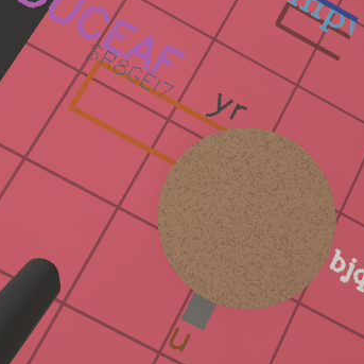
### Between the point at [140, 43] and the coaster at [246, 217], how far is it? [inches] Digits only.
4.7

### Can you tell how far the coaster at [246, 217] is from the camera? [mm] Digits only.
202

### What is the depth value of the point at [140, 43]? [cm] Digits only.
21.7

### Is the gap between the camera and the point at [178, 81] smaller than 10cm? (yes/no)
no

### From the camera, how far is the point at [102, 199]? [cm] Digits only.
20.6

